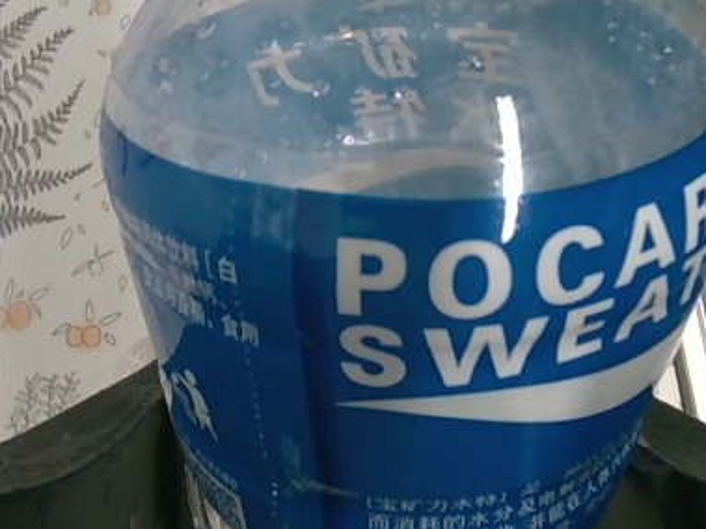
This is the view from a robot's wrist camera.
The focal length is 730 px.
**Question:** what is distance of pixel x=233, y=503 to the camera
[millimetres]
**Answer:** Depth: 77 mm.

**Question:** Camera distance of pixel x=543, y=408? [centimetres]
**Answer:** 6.2 cm from the camera.

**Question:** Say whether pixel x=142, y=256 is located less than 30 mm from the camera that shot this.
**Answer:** no

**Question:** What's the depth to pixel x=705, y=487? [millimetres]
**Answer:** Looks like 65 mm.

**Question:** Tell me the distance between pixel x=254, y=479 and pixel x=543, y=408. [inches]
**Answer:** About 1.1 in, straight-line.

